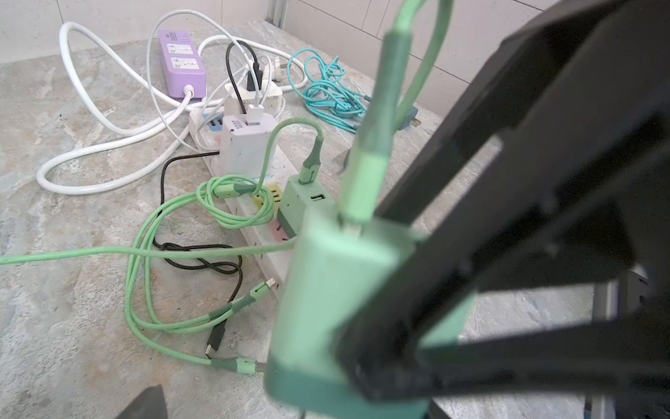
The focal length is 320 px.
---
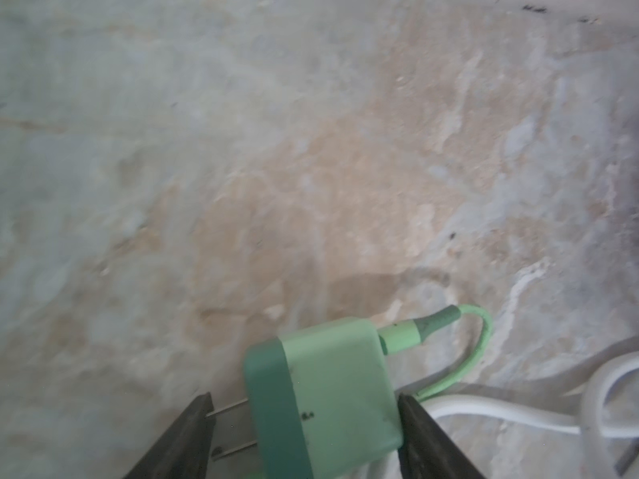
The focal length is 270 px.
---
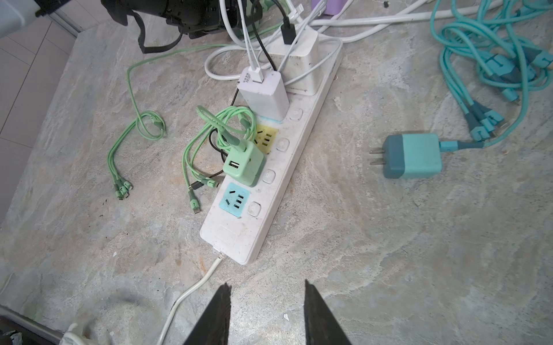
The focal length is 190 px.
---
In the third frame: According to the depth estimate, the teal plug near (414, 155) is 198 mm from the camera.
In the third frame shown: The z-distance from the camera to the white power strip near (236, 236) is 237 mm.
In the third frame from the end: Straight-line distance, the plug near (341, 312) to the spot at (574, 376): 44 mm.
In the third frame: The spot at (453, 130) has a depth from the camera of 216 mm.
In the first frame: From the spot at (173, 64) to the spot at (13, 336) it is 348 mm.
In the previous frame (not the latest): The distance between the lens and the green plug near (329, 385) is 78 mm.
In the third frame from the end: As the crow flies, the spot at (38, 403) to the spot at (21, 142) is 260 mm.
